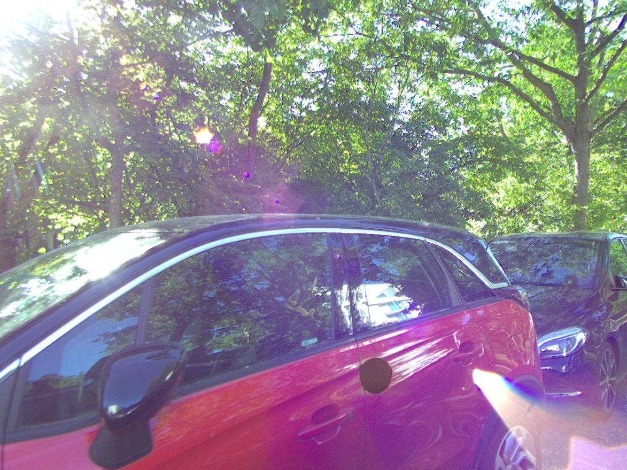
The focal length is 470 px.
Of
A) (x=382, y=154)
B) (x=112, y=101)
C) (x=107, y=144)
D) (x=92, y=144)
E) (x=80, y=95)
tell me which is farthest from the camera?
(x=382, y=154)

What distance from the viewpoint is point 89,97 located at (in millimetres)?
4519

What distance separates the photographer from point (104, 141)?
571 cm

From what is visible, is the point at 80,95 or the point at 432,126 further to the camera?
the point at 432,126

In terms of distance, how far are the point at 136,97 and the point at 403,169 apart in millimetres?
4681

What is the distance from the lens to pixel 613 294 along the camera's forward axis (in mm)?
4319

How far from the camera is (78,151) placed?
832cm

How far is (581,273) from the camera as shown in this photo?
4512 millimetres

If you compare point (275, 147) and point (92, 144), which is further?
point (275, 147)

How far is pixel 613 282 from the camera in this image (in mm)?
4334

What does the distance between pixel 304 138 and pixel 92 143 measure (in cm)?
456

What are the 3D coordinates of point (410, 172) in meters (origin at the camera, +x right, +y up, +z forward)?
(1.66, 1.03, 7.98)

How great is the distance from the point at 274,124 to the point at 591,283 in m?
7.63

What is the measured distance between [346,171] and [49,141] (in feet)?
22.4

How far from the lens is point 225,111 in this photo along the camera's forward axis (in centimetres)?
594

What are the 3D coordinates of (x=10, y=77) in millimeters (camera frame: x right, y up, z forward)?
(-2380, 1190, 3606)

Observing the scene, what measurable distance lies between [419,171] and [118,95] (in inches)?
200

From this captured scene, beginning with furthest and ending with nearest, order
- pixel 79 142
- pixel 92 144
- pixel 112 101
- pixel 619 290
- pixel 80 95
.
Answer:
pixel 79 142 > pixel 92 144 > pixel 80 95 > pixel 112 101 > pixel 619 290

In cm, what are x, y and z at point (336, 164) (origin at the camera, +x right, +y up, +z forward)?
(58, 175, 1188)

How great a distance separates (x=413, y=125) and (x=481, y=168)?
1.95 metres

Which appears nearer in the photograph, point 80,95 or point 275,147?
point 80,95

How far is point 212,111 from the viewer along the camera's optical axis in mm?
5789

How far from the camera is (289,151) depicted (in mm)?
10753
